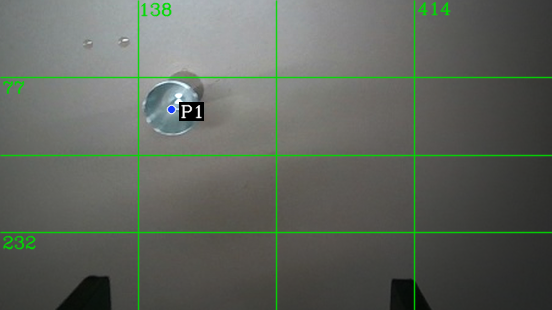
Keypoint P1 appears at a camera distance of 0.41 m.
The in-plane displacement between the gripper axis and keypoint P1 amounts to 0.09 m left and 0.04 m up.
